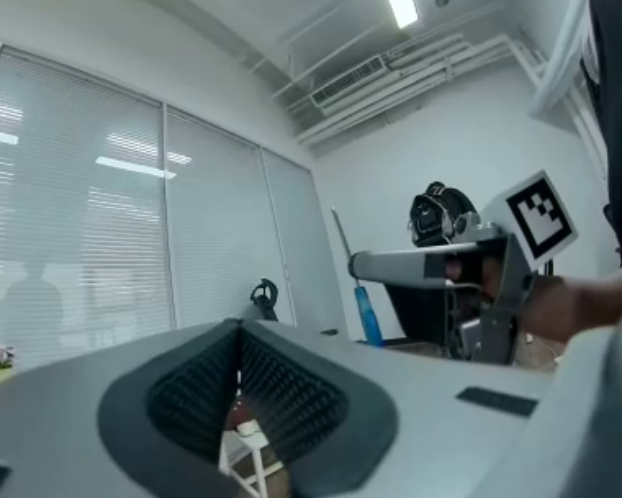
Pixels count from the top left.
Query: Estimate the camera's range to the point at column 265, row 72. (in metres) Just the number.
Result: 2.42
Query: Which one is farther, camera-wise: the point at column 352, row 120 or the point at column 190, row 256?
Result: point at column 352, row 120
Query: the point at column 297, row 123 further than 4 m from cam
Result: no
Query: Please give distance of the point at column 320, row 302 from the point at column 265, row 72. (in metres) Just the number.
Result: 2.64
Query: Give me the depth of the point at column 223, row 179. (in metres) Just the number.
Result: 1.63
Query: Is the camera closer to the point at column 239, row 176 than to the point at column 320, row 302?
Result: yes
